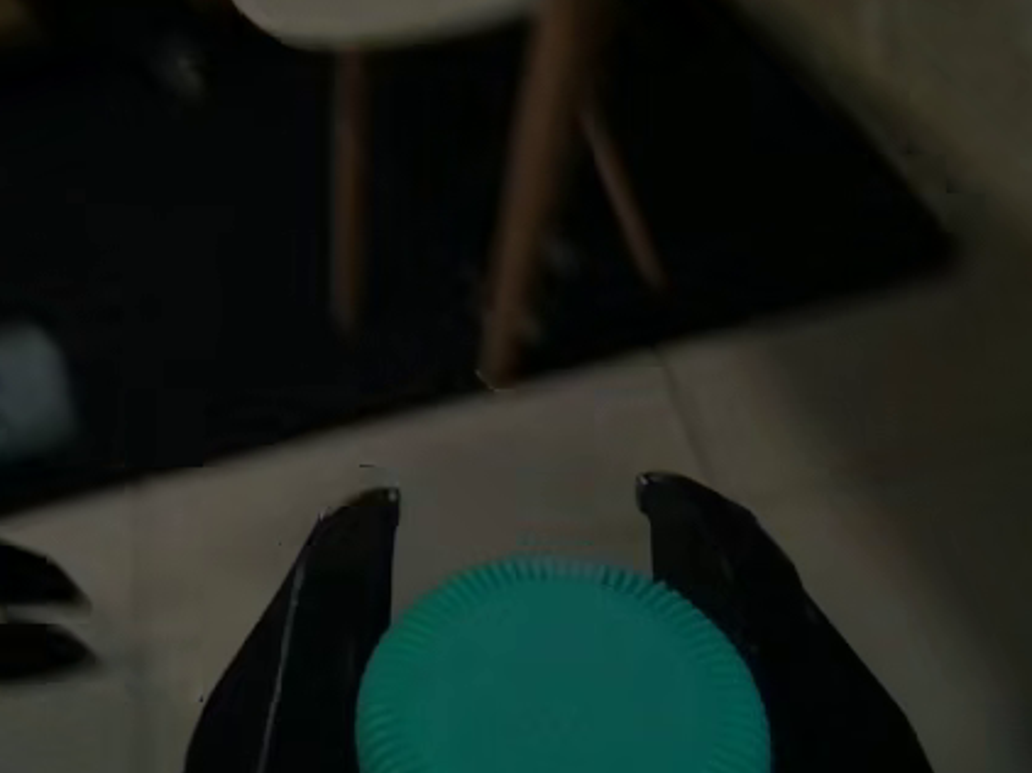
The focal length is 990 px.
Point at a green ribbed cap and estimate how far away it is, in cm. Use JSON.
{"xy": [566, 730], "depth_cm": 6.5}
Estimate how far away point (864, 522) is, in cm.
88.4
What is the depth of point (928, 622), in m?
0.841
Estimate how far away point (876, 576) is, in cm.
85.8
